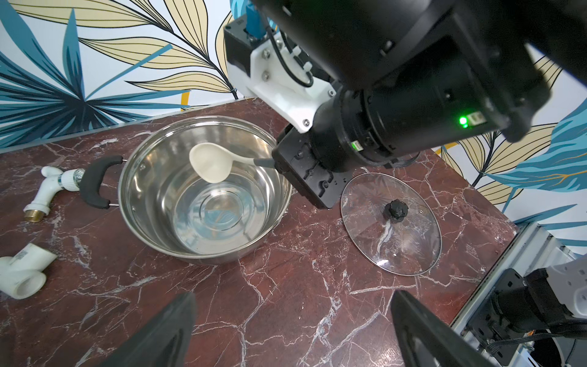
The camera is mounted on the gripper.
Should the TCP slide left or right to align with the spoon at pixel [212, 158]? left
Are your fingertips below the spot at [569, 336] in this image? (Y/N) N
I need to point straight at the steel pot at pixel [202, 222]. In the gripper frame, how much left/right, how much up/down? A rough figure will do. left: 18 centimeters, down: 16 centimeters
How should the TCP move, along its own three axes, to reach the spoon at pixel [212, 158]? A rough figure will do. left: 15 centimeters, down: 5 centimeters, forward: 30 centimeters
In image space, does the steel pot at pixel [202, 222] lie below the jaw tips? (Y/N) N
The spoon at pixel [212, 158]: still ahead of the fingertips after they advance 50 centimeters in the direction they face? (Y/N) N
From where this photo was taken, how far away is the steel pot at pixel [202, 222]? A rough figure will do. roughly 41 centimeters
